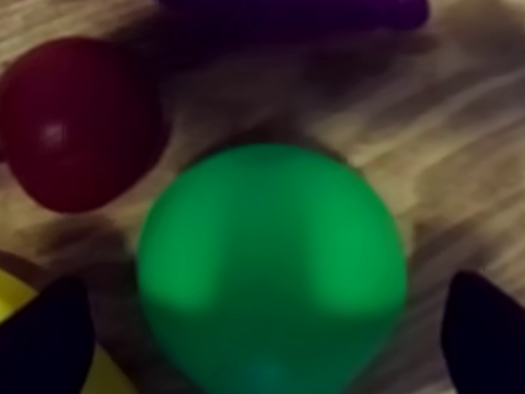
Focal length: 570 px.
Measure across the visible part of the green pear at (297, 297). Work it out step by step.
Real size ≈ 6.4 cm
Edges: (169, 186), (371, 360)
Size in pixels = √((371 - 169)² + (360 - 186)²) = 267 px
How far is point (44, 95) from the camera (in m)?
0.126
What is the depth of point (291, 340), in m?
0.122
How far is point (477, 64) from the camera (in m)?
0.176
